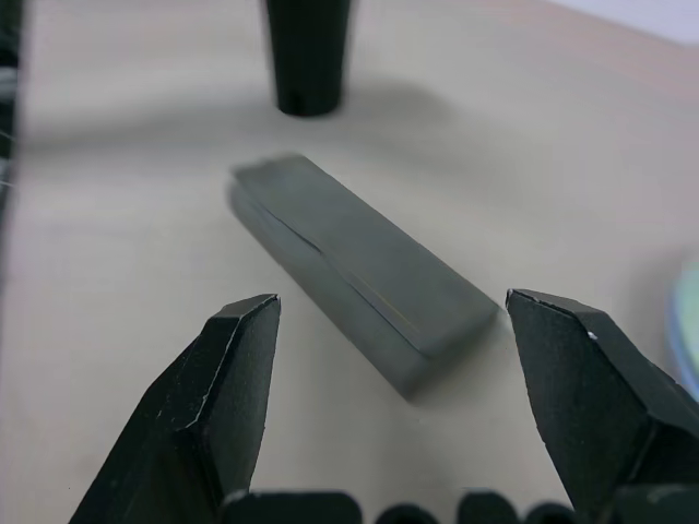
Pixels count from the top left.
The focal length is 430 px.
Input: width of the case near 360,268, in centimetres? Leave out the unit.
Output: 5.2
